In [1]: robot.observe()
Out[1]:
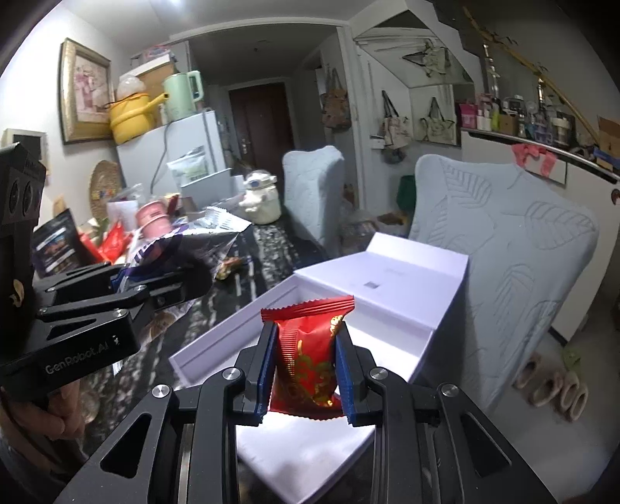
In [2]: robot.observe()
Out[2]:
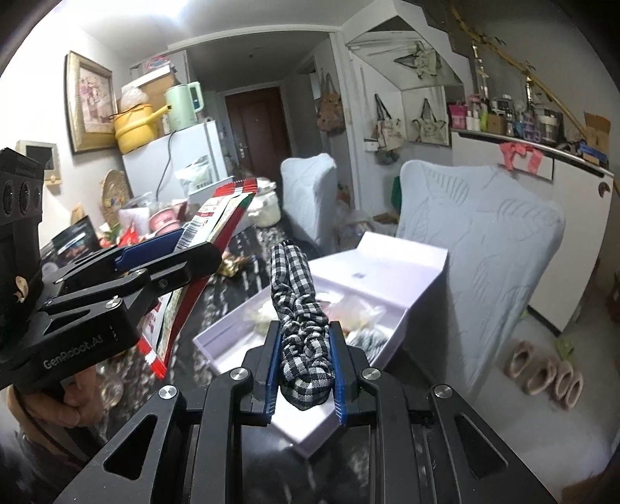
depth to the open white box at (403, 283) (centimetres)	37
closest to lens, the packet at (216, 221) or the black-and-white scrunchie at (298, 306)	black-and-white scrunchie
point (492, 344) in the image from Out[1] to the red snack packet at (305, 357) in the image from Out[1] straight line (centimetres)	42
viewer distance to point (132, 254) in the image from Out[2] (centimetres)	13
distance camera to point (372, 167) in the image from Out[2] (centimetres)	197
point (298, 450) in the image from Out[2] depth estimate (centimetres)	21
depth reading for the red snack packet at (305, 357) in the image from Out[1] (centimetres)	10
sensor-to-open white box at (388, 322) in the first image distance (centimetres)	27
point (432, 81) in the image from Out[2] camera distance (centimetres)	165
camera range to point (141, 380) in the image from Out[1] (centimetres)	27
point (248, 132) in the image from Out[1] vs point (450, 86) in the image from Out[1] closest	point (450, 86) in the image from Out[1]
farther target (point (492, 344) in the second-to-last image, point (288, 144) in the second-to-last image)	point (288, 144) in the second-to-last image
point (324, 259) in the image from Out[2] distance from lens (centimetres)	48
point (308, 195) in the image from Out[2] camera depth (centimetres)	79
